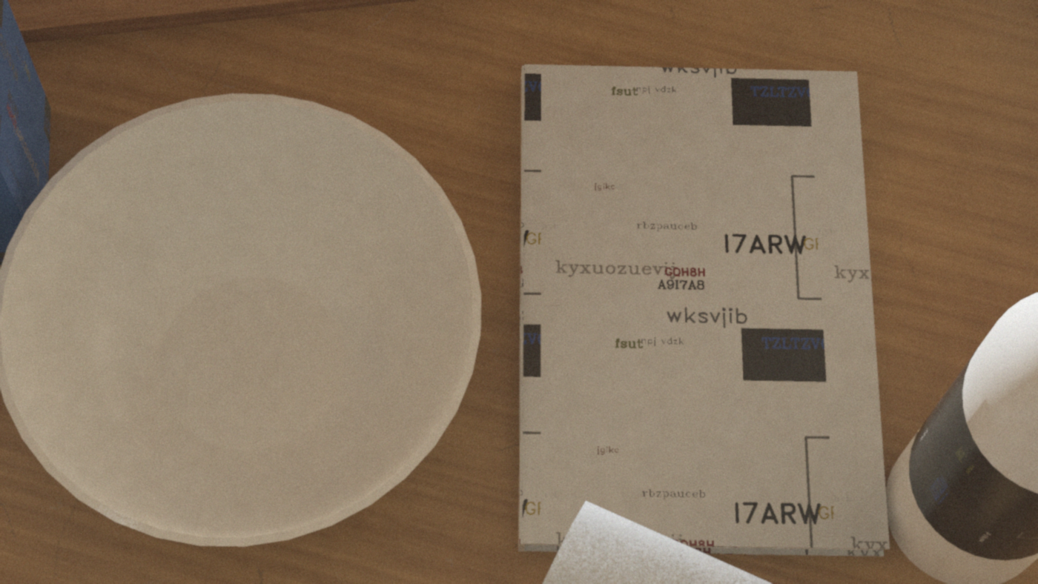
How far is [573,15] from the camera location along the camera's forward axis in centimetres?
78.0

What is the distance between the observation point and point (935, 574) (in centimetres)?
69.4

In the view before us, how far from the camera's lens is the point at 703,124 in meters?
0.75

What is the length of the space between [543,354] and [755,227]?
97 millimetres

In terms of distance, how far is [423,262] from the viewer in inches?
27.72

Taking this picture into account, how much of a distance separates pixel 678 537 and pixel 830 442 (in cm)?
6.7

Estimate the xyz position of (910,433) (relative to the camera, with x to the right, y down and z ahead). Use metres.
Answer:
(0.145, 0.053, 0.718)

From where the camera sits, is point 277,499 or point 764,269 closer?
point 277,499

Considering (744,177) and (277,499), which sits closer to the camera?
(277,499)

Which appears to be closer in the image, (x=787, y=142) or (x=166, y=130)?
(x=166, y=130)

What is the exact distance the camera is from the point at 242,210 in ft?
2.38

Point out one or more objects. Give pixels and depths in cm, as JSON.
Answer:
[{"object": "bowl", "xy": [237, 319], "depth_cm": 72.2}]

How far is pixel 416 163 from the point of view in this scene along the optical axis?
2.264ft

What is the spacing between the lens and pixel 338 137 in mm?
703

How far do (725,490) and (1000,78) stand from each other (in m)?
0.21

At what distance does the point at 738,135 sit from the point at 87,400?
0.27 metres

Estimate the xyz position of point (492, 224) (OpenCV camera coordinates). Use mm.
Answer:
(-10, -26, 744)

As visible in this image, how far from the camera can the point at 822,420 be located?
27.85 inches
